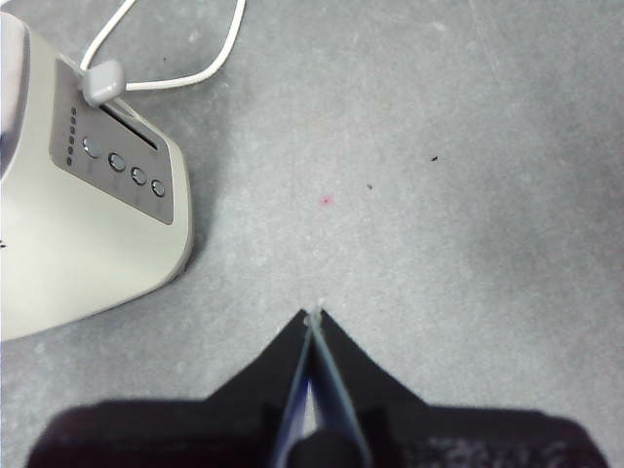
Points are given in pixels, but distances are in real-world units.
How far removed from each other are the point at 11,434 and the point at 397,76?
459 millimetres

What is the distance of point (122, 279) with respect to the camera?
1.090 ft

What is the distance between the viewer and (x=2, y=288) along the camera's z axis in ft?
0.964

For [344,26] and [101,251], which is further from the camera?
[344,26]

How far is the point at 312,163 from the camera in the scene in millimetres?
369

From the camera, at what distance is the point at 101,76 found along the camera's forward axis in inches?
11.02

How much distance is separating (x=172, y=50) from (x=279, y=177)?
0.744 ft

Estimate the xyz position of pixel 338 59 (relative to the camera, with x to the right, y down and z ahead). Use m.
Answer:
(0.017, -0.155, 0.396)

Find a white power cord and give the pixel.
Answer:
[172,84]

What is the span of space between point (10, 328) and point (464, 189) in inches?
14.53

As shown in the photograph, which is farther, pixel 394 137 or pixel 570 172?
pixel 394 137

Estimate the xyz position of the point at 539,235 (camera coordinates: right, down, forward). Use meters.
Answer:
(0.142, 0.002, 0.286)

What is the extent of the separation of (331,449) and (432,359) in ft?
0.713

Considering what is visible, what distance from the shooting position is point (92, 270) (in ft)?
1.009

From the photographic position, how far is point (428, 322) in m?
0.293

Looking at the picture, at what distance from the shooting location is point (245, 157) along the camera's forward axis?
1.301 feet

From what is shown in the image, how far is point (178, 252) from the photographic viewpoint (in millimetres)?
350

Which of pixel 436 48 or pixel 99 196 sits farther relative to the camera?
pixel 436 48
